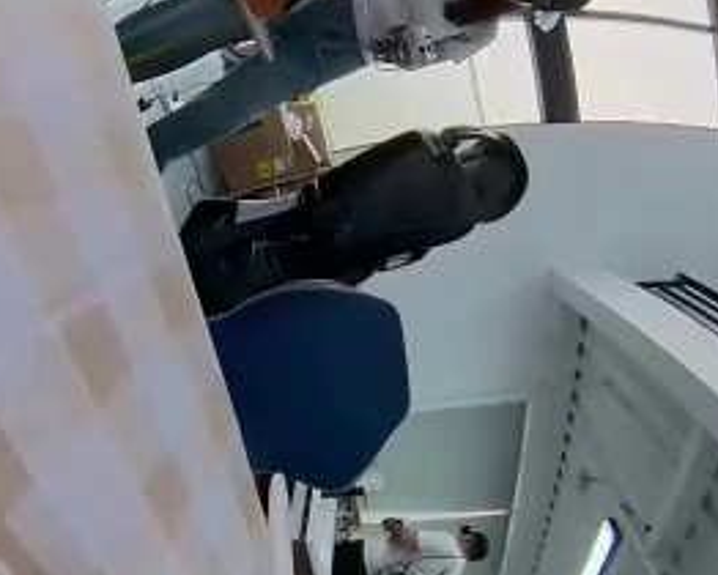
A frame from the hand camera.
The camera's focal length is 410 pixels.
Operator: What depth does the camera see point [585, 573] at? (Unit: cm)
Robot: 248.0 centimeters
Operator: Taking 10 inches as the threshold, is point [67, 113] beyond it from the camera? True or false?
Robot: false
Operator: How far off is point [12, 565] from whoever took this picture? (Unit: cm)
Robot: 6.4 centimeters
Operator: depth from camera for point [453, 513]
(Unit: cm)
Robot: 425.3 centimeters
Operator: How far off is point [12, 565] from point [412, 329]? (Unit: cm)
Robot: 364.0 centimeters
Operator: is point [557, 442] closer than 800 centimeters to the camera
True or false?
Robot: true
